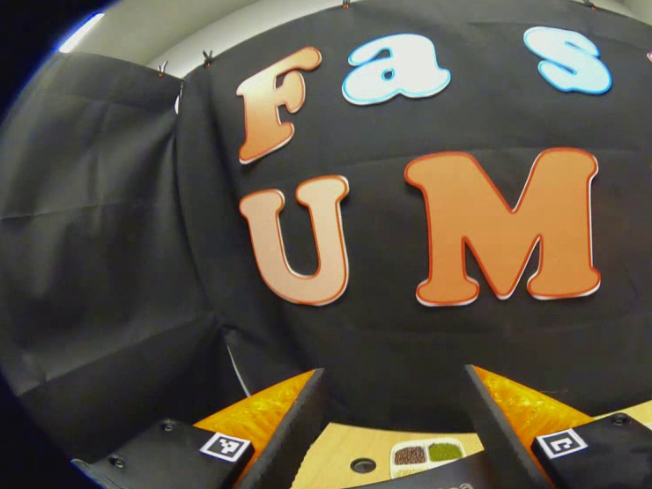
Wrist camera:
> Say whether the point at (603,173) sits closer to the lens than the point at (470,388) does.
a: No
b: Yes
a
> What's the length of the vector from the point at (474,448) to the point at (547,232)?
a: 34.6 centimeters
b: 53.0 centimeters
b
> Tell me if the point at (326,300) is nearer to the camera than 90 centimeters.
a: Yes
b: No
a
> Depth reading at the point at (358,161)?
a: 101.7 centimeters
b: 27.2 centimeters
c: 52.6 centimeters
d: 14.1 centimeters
c
